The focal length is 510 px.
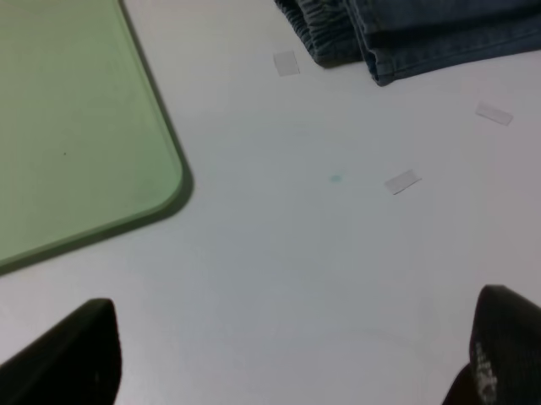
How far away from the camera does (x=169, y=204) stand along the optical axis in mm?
396

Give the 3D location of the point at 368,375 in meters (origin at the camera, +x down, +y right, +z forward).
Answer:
(0.110, 0.063, 0.328)

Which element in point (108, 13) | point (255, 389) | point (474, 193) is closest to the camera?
point (255, 389)

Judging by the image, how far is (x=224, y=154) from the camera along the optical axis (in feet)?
1.37

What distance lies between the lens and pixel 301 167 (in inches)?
16.14

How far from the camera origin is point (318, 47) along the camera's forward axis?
44.8 centimetres

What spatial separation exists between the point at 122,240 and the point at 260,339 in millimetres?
127

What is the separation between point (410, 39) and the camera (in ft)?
1.49

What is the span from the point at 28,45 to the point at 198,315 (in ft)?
1.03

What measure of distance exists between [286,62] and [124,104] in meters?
0.15

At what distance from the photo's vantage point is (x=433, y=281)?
0.36 m

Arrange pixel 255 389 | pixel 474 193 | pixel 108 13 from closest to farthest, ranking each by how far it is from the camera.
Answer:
pixel 255 389 → pixel 474 193 → pixel 108 13

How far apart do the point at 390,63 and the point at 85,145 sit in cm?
26.7

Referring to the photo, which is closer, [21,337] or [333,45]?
[21,337]

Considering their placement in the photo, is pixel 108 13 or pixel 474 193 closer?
pixel 474 193

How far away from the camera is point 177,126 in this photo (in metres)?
0.44

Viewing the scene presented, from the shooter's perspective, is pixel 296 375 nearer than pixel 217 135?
Yes

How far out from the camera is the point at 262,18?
498 millimetres

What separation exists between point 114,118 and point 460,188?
287mm

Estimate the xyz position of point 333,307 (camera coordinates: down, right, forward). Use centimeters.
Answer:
(7.2, 4.4, 35.2)

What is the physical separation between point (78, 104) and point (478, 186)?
0.34 meters

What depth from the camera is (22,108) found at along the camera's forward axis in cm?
44.3

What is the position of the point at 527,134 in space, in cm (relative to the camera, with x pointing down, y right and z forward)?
(-5.5, 21.0, 42.1)
